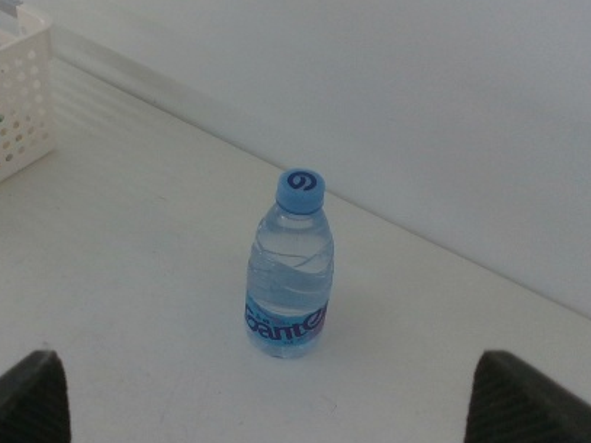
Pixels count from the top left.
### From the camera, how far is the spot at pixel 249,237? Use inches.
24.4 in

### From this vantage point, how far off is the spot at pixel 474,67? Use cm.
52.5 cm

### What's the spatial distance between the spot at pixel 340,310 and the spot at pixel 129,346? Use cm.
18.5 cm

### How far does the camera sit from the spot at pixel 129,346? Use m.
0.519 m

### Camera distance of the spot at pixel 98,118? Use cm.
71.9 cm

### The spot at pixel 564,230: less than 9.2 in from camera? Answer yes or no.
No

